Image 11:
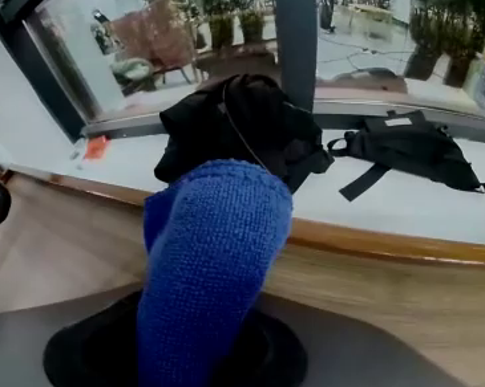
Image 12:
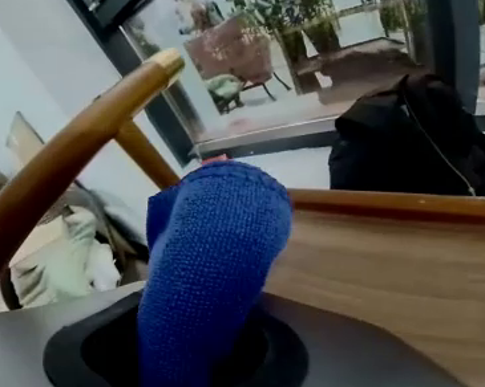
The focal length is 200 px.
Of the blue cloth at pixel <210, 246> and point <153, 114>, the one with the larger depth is point <153, 114>.
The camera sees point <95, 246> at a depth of 52.8cm.
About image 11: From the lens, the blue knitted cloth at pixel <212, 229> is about 6.0cm away.
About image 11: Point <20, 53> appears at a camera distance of 33.5cm.
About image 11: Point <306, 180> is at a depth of 49.6cm.
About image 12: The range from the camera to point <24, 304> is 34.8cm.
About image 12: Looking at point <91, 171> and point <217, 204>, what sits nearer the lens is point <217, 204>.
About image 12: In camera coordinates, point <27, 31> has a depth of 22.0cm.
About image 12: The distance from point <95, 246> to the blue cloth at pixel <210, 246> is 67.7cm.
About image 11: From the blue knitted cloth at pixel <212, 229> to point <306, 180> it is 46.6cm.
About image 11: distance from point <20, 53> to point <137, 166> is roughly 66.1cm
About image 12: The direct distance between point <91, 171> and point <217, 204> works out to 70.9cm.
